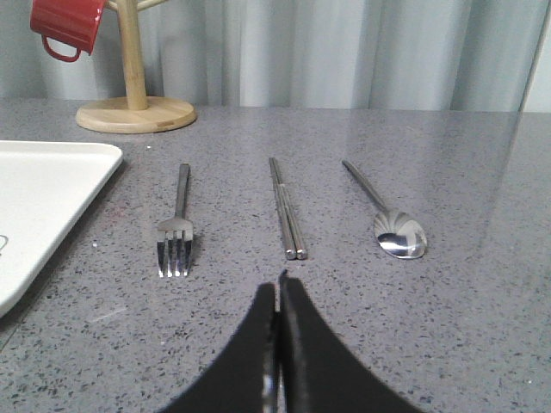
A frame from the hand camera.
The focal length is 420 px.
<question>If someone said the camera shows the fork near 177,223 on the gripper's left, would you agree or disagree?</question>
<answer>agree</answer>
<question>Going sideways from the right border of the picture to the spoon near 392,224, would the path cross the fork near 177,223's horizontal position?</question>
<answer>no</answer>
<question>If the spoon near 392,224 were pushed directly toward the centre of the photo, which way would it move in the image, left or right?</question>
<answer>left</answer>
